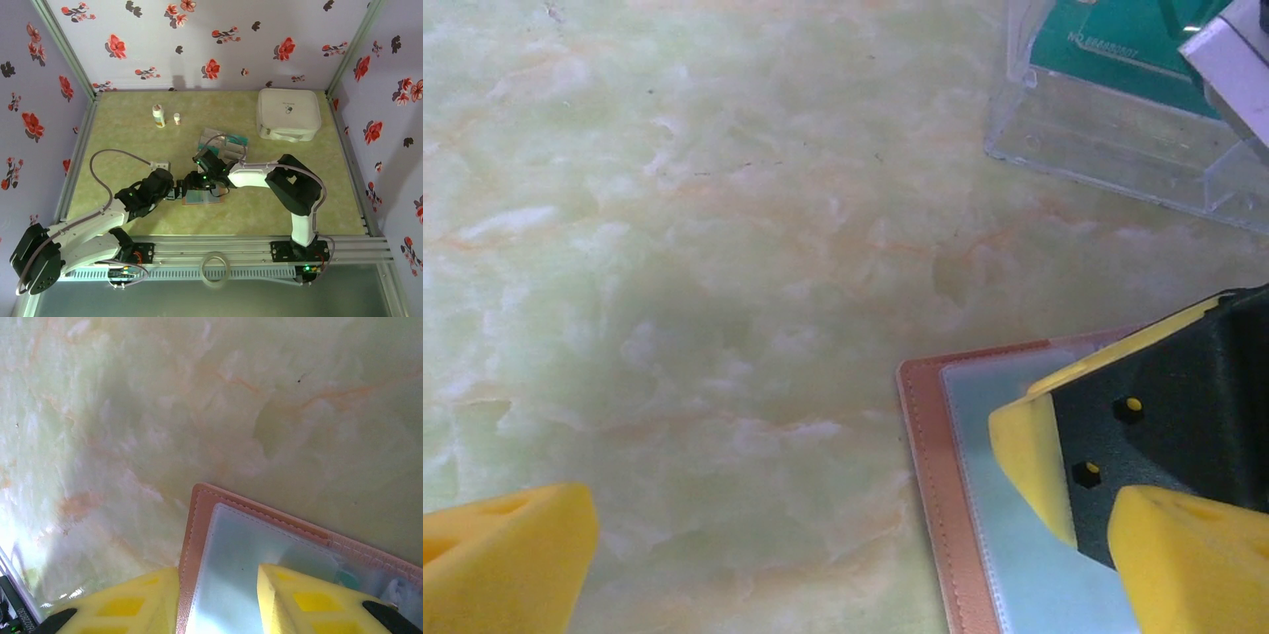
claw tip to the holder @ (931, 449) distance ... 8.5 cm.
